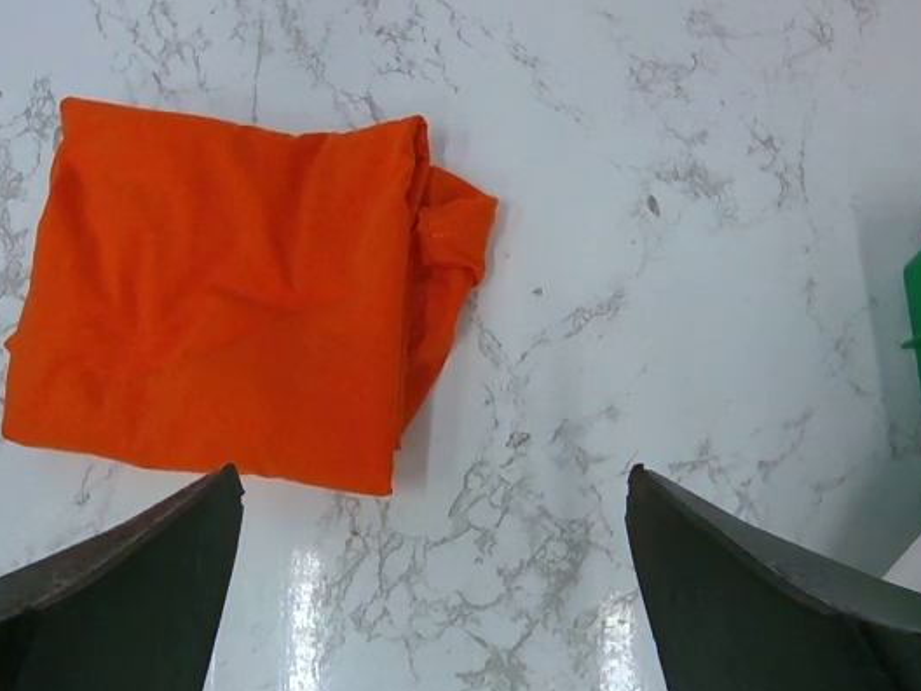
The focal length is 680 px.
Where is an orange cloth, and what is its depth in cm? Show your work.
Position in the image: (246, 295)
Edges: (33, 262), (457, 313)
Span in pixels = sqrt((457 - 33)**2 + (313 - 262)**2) = 427 px
Actual span ~ 23.1 cm
Depth = focal length * actual span / span in pixels = 680 * 23.1 / 427 = 36.8 cm
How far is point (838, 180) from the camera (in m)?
0.365
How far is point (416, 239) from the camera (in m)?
0.358
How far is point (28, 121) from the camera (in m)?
0.449
